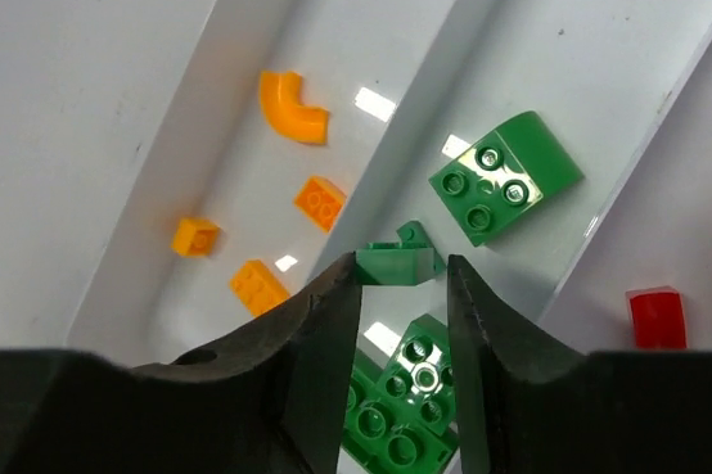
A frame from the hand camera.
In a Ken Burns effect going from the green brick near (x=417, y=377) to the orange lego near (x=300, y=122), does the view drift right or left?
Left
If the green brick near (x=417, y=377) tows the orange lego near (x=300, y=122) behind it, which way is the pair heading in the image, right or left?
Right
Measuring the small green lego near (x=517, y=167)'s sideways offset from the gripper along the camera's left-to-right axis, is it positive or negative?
Positive
